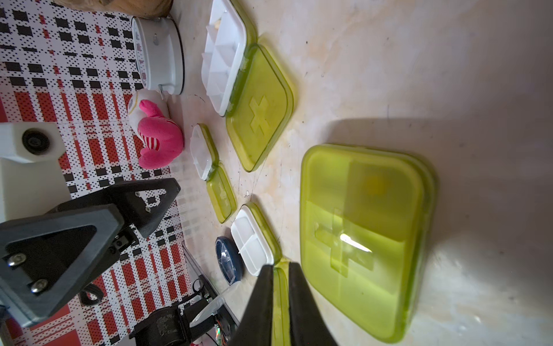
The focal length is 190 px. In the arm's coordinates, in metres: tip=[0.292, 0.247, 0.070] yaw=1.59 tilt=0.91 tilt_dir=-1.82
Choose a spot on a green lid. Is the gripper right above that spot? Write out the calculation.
Green lid: pixel (367, 198)
Spot straight below the gripper: (329, 247)
Gap right in the picture ≈ 0.020 m
Gap up in the picture ≈ 0.037 m
Picture right, in the arm's axes = (cos(yaw), sin(yaw)) = (cos(1.59), sin(1.59)) = (-0.019, 1.000)
Picture up, in the arm's axes = (-sin(yaw), cos(yaw)) = (-1.000, -0.019)
Move = gap right · picture right + gap up · picture up = 0.020 · (-0.019, 1.000) + 0.037 · (-1.000, -0.019) = (-0.037, 0.019) m
Target = tip + move = (0.292, 0.247) + (-0.037, 0.019) = (0.255, 0.266) m
Distance to move = √((-0.037)² + 0.019²) = 0.042 m
Lined up (within 0.02 m)? 0.042 ≥ 0.02, so no
